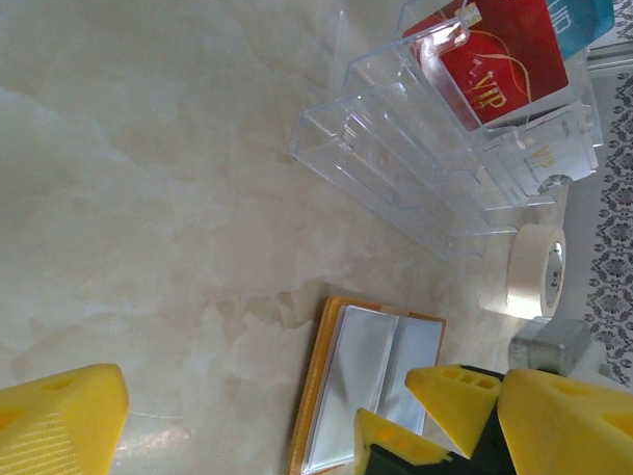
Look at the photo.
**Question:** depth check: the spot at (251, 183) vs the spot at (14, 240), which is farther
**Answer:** The spot at (251, 183).

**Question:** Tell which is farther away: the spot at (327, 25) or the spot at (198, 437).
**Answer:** The spot at (327, 25).

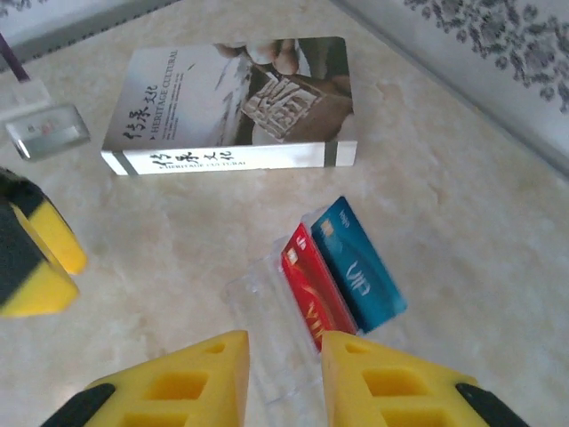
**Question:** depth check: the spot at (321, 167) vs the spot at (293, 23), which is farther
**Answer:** The spot at (293, 23).

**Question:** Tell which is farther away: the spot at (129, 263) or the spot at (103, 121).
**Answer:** The spot at (103, 121).

